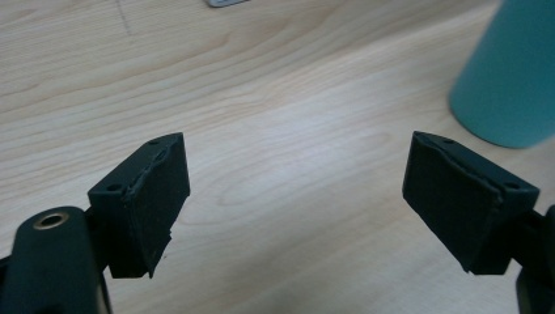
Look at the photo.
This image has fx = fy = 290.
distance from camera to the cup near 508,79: 14 cm
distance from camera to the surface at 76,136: 17 cm
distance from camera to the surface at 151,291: 12 cm
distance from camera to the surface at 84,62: 20 cm
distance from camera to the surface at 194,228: 14 cm
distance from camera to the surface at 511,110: 15 cm
